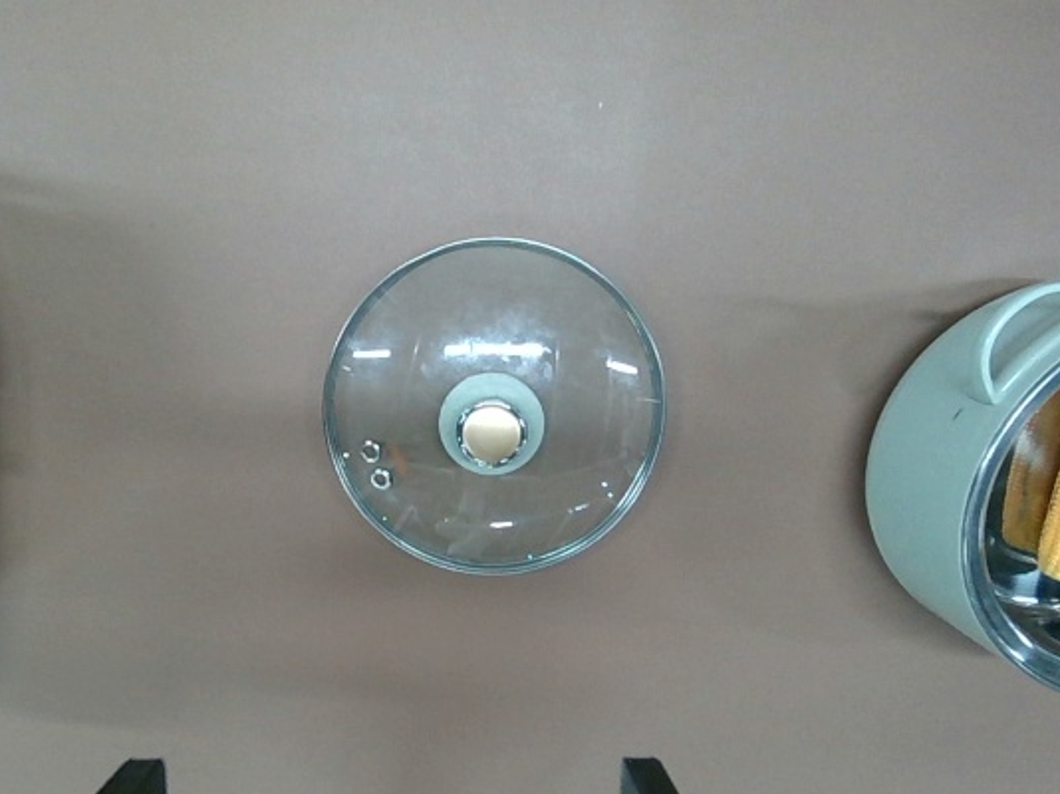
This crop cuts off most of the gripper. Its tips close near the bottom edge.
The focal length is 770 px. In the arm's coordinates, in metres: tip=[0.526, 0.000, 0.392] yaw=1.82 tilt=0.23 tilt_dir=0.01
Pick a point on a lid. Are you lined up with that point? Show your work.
Lid: pixel (493, 388)
Going straight down, the gripper lands at: (457, 413)
Error right in the picture ≈ 0.023 m
Error up in the picture ≈ 0.015 m
Picture right, in the arm's axes = (cos(yaw), sin(yaw)) = (cos(1.82), sin(1.82)) = (-0.247, 0.969)
Picture up, in the arm's axes = (-sin(yaw), cos(yaw)) = (-0.969, -0.247)
Move = error right × picture right + error up × picture up = 0.023 × (-0.247, 0.969) + 0.015 × (-0.969, -0.247) = (-0.020, 0.019) m
Target = tip + move = (0.526, 0.000) + (-0.020, 0.019) = (0.506, 0.019) m
Distance to move = √((-0.020)² + 0.019²) = 0.028 m
Lined up (within 0.02 m)? 0.028 ≥ 0.02, so no
